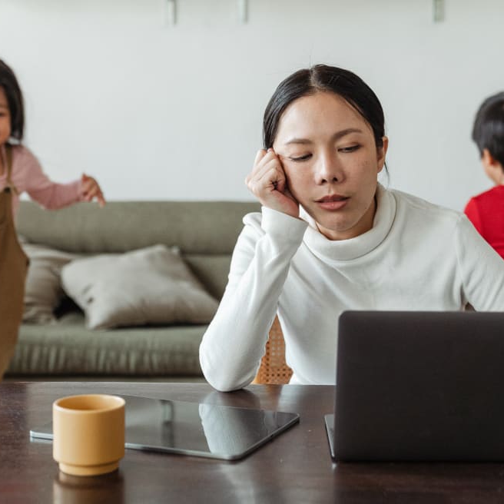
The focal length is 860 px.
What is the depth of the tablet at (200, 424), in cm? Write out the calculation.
Endpoints: (124, 401), (299, 421)
True span: about 21.8 cm
Apparent span = sqrt((299 - 124)^2 + (421 - 401)^2) = 176 px
Depth = focal length * true span / apparent span = 860 * 21.8 / 176 = 106.5 cm
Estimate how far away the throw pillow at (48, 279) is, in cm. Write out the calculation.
Endpoints: (46, 247), (46, 323)
True span: about 29.9 cm
Apparent span = 323 - 247 = 76 px
Depth = focal length * true span / apparent span = 860 * 29.9 / 76 = 338.3 cm
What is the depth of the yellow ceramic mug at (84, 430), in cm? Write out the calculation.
Endpoints: (88, 394), (88, 477)
True span: about 8.7 cm
Apparent span = 477 - 394 = 83 px
Depth = focal length * true span / apparent span = 860 * 8.7 / 83 = 90.1 cm
